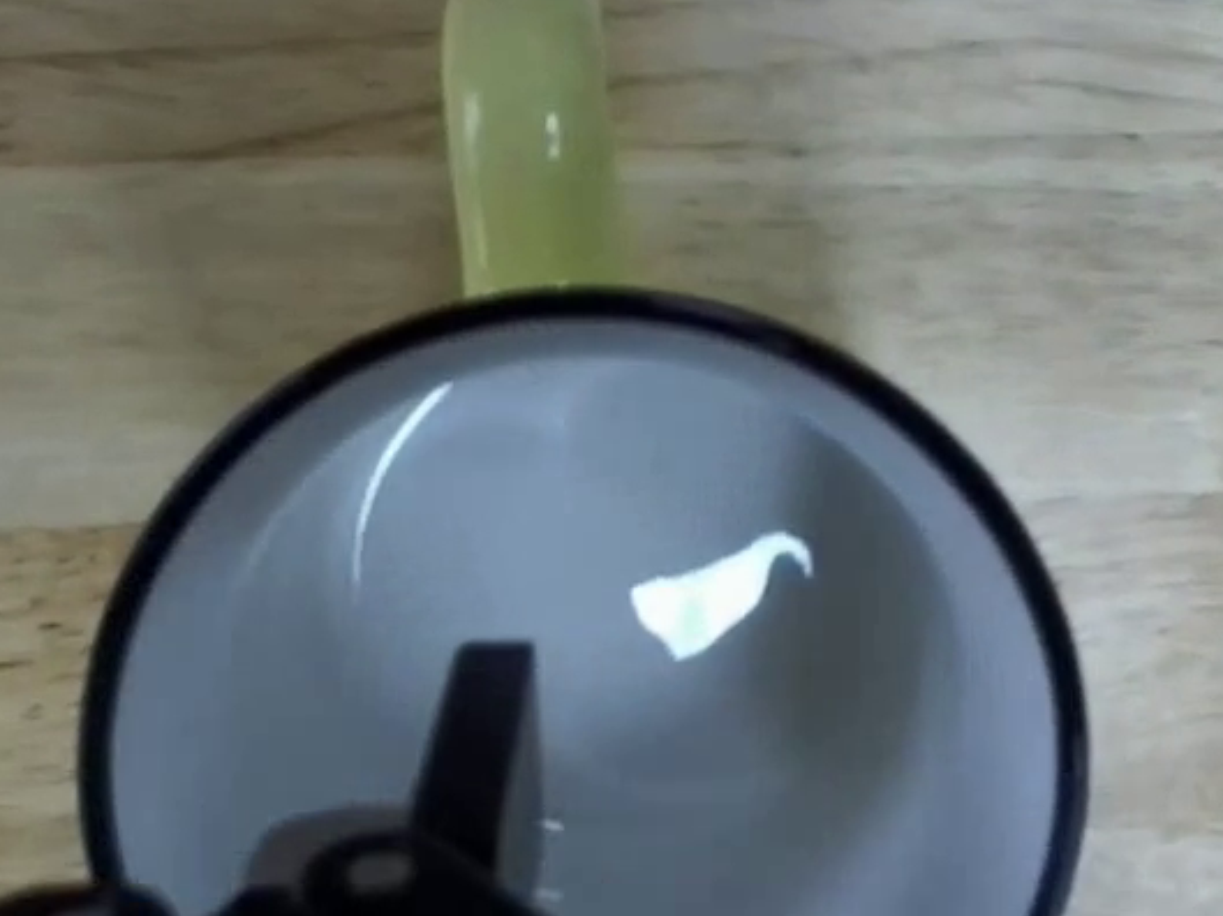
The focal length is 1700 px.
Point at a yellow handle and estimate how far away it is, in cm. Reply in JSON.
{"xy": [537, 190], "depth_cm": 16.1}
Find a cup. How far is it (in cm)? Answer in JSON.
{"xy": [588, 468], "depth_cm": 23.3}
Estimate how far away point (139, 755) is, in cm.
16.5
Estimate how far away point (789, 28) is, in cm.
22.9
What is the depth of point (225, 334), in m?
0.236
